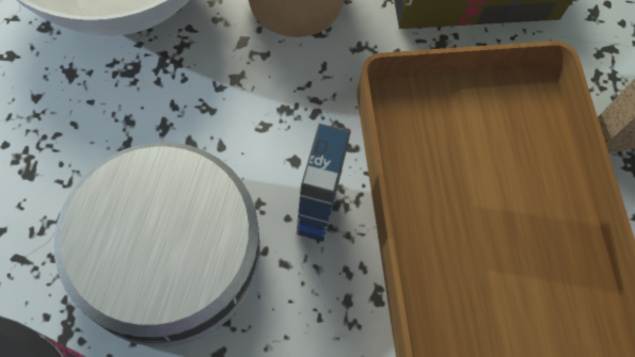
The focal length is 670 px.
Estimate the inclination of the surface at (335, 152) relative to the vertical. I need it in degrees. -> 90 degrees
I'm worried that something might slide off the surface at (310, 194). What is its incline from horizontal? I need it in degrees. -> 90 degrees
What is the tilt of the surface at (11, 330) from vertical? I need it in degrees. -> 46 degrees
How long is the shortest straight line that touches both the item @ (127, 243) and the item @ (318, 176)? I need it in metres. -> 0.017m
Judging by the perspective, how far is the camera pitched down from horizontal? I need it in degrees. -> 68 degrees
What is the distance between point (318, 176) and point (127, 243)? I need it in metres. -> 0.085m
